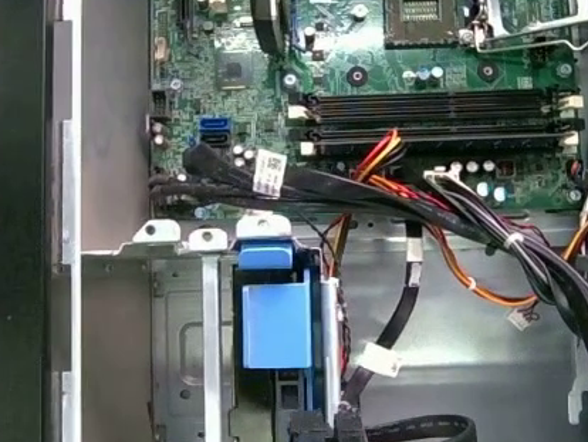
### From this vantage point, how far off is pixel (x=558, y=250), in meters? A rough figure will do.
around 0.31 meters

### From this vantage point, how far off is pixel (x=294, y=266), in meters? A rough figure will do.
around 0.18 meters

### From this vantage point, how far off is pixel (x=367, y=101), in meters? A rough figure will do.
around 0.32 meters

